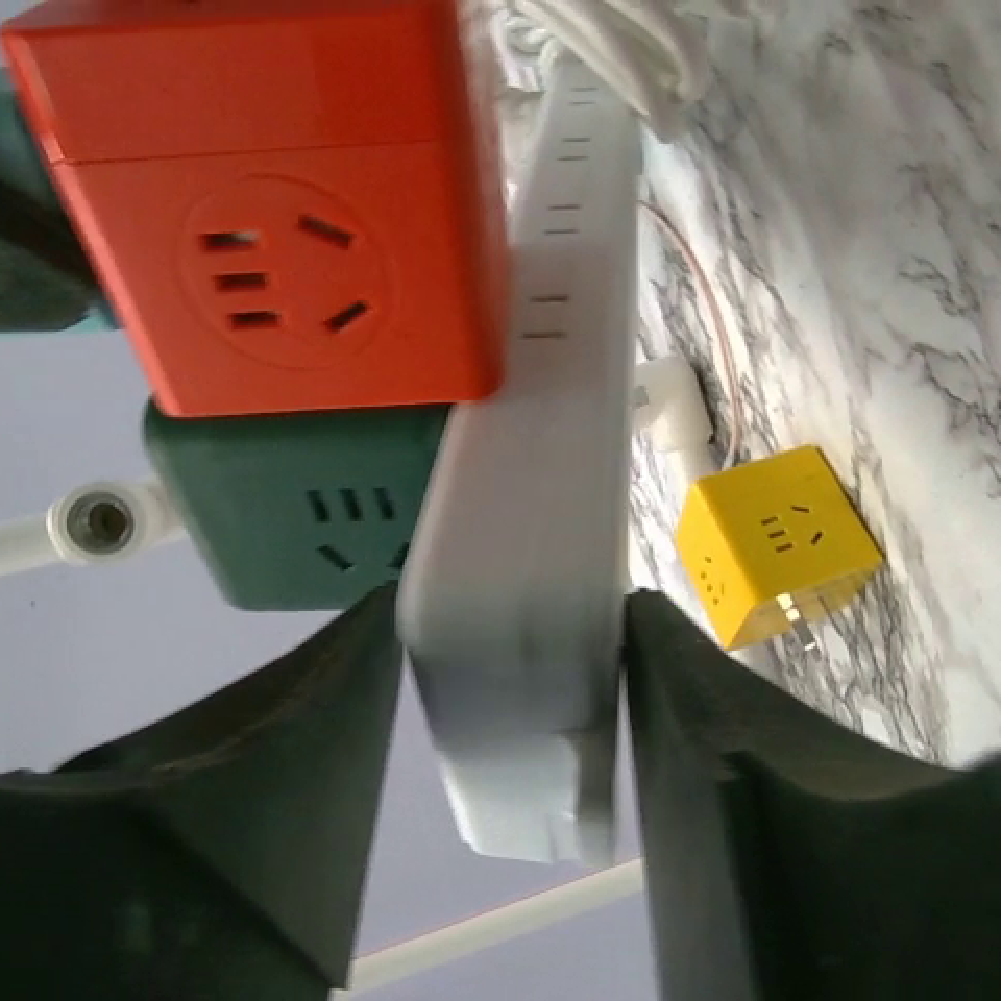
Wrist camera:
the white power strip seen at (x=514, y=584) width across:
3.0 centimetres.
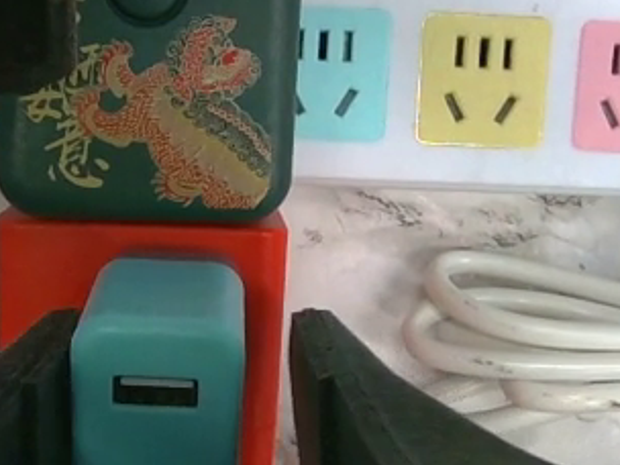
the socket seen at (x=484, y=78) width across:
3.3 centimetres.
